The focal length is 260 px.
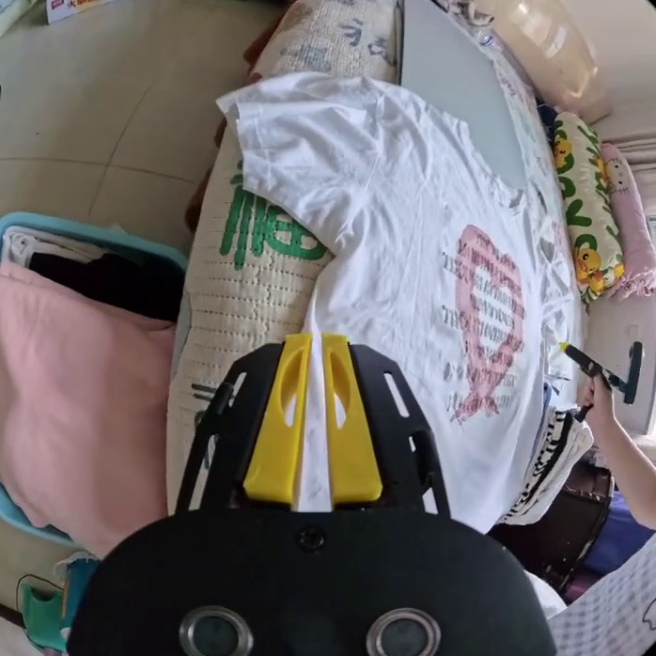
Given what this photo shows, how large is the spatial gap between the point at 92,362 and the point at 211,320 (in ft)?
0.570

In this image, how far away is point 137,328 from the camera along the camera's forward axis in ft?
0.876

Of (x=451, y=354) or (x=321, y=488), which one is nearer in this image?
(x=321, y=488)

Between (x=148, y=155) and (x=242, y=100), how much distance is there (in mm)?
614

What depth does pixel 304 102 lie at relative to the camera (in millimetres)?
239

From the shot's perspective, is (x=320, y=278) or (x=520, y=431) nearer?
(x=320, y=278)

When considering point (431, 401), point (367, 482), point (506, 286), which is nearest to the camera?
point (367, 482)

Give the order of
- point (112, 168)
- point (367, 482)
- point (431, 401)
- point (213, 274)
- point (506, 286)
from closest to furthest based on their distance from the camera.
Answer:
1. point (367, 482)
2. point (213, 274)
3. point (431, 401)
4. point (506, 286)
5. point (112, 168)

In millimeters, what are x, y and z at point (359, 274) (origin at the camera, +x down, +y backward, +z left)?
(-53, -261, -32)

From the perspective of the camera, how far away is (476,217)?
1.261 ft

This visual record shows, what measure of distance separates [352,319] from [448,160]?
0.329 metres

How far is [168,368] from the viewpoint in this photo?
0.901 feet

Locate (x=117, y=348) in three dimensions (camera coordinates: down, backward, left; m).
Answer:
(0.023, -0.245, 0.243)

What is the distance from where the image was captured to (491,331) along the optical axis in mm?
400

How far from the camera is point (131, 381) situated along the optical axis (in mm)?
252

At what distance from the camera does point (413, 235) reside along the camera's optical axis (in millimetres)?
304

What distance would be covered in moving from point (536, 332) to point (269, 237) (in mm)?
644

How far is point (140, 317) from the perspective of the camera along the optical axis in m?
0.288

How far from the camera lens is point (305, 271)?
0.809 feet

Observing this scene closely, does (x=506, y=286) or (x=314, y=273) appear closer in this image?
(x=314, y=273)

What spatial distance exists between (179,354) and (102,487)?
0.245 meters

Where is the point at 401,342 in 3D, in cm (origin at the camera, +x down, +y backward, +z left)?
(1.6, -29.2, -8.3)

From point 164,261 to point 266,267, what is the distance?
254 mm
